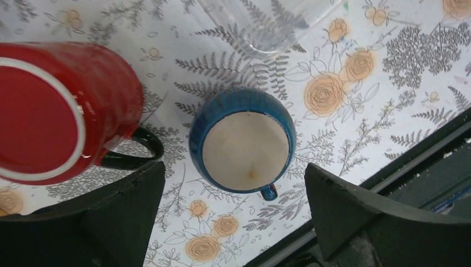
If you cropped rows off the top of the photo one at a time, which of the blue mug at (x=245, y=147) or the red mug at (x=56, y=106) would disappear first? the red mug
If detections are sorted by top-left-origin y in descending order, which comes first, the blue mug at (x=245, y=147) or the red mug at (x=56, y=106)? the blue mug
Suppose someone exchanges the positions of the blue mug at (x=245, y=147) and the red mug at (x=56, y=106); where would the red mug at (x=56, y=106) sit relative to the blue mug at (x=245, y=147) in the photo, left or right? right
